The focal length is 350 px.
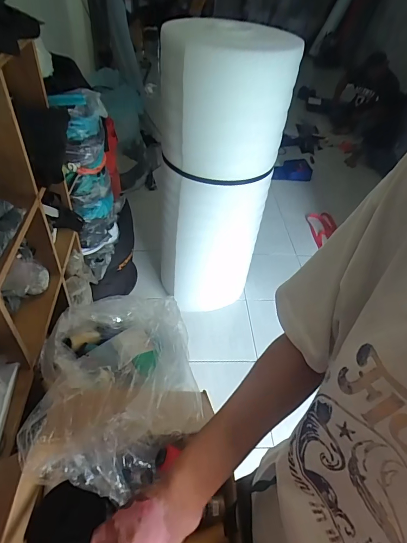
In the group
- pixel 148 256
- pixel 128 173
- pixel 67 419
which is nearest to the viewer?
pixel 67 419

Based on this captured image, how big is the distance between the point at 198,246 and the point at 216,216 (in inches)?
7.07

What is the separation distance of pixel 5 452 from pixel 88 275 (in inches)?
31.10

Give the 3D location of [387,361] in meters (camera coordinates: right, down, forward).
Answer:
(0.134, 0.066, 0.255)

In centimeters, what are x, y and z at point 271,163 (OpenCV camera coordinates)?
(29.7, -47.4, 154.1)

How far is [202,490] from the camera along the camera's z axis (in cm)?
34.1

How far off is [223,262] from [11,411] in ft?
3.707

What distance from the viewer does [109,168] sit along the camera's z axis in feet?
5.324

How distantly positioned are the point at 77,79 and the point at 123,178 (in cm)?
137.7

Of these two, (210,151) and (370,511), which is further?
(210,151)

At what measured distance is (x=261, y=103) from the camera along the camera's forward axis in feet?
4.260

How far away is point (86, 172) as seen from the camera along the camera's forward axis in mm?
1297

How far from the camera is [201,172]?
1487mm

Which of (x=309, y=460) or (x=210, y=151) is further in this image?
(x=210, y=151)

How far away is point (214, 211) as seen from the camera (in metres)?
1.442

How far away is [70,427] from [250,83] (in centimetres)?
115.6

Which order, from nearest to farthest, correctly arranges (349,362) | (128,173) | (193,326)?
(349,362), (193,326), (128,173)

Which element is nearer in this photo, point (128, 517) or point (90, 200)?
point (128, 517)

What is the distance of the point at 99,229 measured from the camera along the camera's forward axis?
4.992ft

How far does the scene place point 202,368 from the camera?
1.652 meters

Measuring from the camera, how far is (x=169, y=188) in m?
1.490

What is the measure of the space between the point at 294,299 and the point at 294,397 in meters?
0.115

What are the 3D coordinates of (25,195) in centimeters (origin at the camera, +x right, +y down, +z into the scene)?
(-48.6, -20.8, 95.5)
